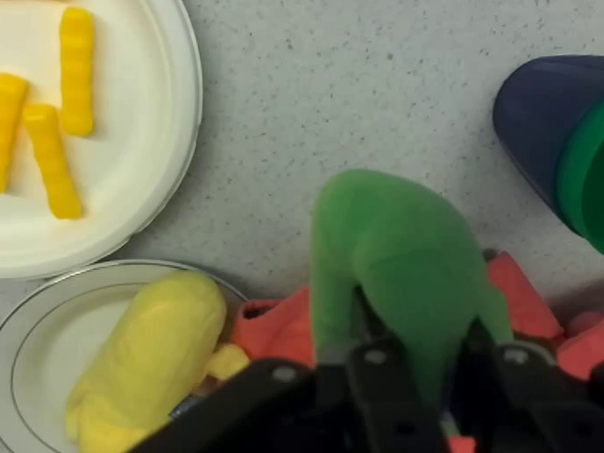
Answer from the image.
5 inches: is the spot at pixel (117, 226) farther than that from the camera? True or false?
true
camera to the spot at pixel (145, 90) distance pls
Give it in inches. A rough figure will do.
11 inches
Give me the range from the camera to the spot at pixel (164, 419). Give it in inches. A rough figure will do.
12 inches
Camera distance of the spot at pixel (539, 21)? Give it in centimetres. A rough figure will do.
32 centimetres
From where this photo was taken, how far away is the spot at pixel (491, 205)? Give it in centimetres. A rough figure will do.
36 centimetres
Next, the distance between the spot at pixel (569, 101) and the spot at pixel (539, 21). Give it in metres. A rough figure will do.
0.07 metres
